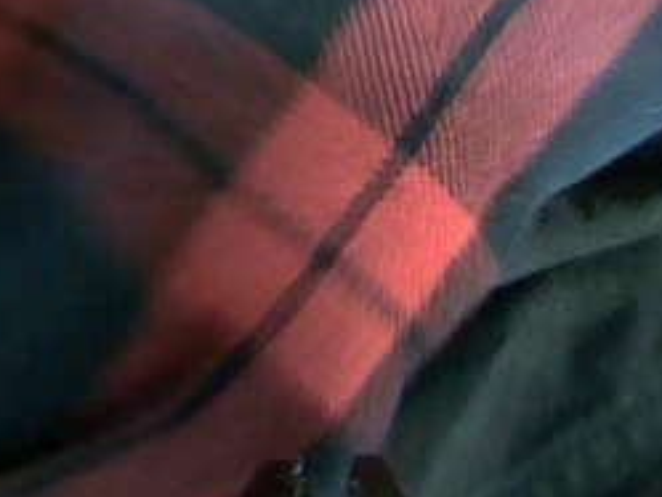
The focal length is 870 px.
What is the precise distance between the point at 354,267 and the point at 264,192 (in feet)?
0.07

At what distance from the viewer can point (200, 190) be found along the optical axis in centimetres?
16.7

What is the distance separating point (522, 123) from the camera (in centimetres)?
15.5

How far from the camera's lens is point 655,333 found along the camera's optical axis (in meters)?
0.22

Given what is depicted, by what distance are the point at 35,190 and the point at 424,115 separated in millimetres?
85

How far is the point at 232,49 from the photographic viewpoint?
0.17 metres

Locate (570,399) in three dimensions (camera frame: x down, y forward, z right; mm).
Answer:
(36, 213, 58)

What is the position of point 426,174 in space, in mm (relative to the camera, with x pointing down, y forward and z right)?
(-14, 155, 17)

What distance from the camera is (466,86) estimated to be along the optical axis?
0.15 metres

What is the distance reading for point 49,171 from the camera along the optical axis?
0.18 meters

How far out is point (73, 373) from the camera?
0.17 m

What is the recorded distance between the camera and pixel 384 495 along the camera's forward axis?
0.08 metres

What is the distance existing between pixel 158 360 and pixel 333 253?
1.60 inches

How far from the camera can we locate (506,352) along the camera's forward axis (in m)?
0.20

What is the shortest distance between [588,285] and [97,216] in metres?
0.12

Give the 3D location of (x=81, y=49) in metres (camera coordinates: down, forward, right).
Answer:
(-0.042, 0.179, -0.053)
